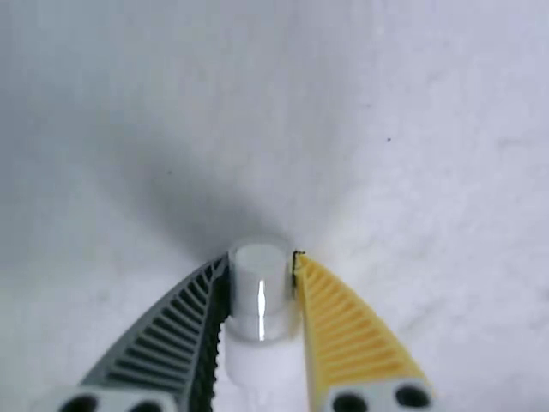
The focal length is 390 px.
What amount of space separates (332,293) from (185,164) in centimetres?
6.0

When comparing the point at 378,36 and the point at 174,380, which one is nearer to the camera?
the point at 174,380

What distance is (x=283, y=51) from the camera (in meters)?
0.11

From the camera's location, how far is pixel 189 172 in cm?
12.1

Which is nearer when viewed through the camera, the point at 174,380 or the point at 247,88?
the point at 174,380

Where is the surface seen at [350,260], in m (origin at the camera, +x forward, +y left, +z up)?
(0.135, -0.026, -0.018)

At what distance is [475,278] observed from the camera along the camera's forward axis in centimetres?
14.1

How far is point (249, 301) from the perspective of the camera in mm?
114

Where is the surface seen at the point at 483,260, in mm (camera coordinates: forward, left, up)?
(139, -74, -18)

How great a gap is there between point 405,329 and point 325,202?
6.1 cm

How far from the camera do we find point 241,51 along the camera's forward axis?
0.11 metres

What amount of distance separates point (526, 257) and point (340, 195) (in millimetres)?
77

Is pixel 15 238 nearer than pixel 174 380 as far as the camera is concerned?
No

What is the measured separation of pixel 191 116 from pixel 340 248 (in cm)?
6.5

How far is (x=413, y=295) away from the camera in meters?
0.14

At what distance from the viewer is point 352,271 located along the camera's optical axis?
136 millimetres

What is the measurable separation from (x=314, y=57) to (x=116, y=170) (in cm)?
6.8

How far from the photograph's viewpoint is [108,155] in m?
0.12

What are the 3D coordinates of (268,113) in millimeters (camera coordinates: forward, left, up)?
(117, 2, 29)

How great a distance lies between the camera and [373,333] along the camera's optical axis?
9.4 cm

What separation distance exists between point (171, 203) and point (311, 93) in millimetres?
56
